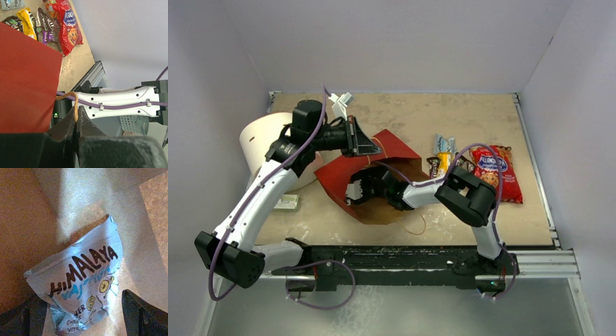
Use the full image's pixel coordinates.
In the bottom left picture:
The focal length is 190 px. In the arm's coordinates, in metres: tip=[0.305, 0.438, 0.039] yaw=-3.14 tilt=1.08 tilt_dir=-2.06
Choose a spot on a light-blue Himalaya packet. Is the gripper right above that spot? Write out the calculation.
Light-blue Himalaya packet: pixel (82, 283)
Where the gripper would land: (84, 293)
Error right in the picture: about -0.008 m
Error up in the picture: about 0.009 m
Picture right, in the arm's axes = (cos(yaw), sin(yaw)) = (cos(-3.14), sin(-3.14)) = (-1.000, -0.002)
Picture up, in the arm's axes = (-sin(yaw), cos(yaw)) = (0.002, -1.000)
Move = error right * picture right + error up * picture up = -0.008 * (-1.000, -0.002) + 0.009 * (0.002, -1.000) = (0.008, -0.009) m
New position = tip + move = (0.305, 0.438) + (0.008, -0.009) = (0.313, 0.429) m
Distance to move = sqrt(0.008^2 + (-0.009)^2) = 0.012 m
Lined up (within 0.02 m)? 0.012 < 0.02, so yes
